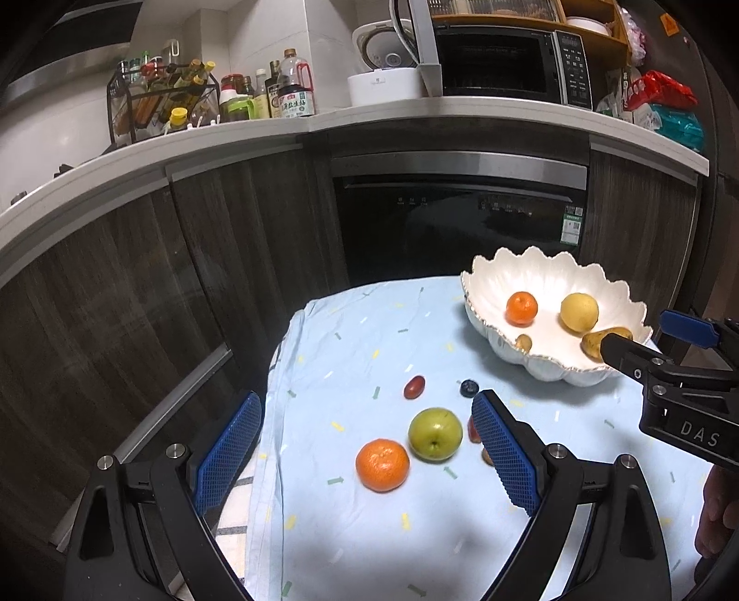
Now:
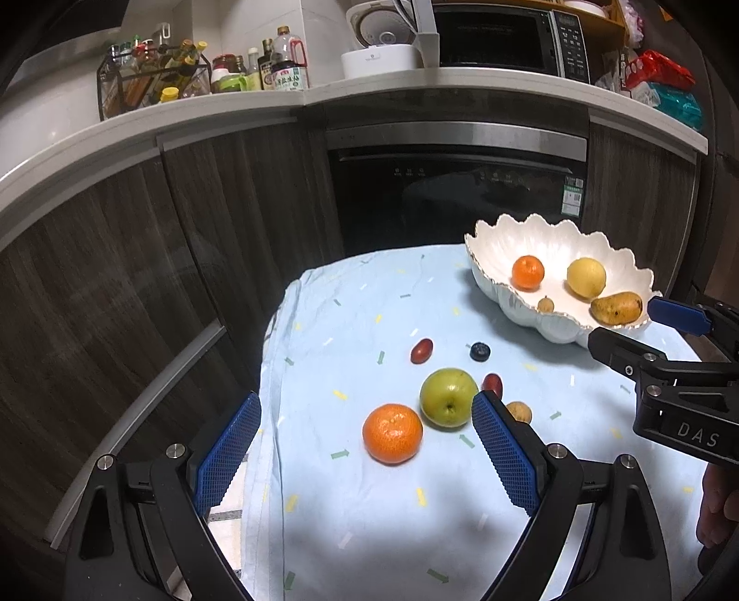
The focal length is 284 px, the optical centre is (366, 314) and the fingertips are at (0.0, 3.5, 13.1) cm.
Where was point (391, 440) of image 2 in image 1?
[380, 472]
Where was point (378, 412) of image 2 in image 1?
[369, 446]
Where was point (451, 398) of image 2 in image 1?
[435, 436]
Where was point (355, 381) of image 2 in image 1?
[352, 414]
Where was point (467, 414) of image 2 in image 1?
[451, 448]
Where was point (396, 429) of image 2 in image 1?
[384, 463]
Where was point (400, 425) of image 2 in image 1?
[388, 458]
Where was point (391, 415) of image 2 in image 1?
[381, 450]
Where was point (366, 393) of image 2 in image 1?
[361, 425]
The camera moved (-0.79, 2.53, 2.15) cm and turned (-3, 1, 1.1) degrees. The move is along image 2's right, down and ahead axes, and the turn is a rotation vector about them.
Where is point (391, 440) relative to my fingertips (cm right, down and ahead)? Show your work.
Same point in image 1: (380, 472)
Lens distortion: large, but it has little effect on this depth
Corrected for the turn = (380, 472) rotated by (3, -1, -1.1) degrees = (378, 453)
Shift in x = 378 - 391 = -13 px
Pixels from centre = 378 - 366 = 12 px
Depth = (focal length × move right - pixels from centre × move ahead) / shift = (284 × (-0.79) - 12 × 2.15) / (-13) = (-224.36 - 25.8) / (-13) = -250.16 / (-13) = 19.2 cm
Right of the camera ≈ 1.8 cm
Down from the camera ≈ 9.1 cm
From the fingertips = (right, down, depth) - fingertips = (1.8, 9.1, 19.2) - (0.0, 3.5, 13.1) = (1.8, 5.6, 6.1) cm
Between the fingers? no
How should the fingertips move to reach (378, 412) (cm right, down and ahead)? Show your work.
Same point in image 1: (369, 446)
Lens distortion: too large to triangulate
Depth by eye ≈ 20.2 cm
Right of the camera ≈ 0.9 cm
Down from the camera ≈ 7.2 cm
From the fingertips = (right, down, depth) - fingertips = (0.9, 7.2, 20.2) - (0.0, 3.5, 13.1) = (0.9, 3.7, 7.1) cm
Between the fingers? no
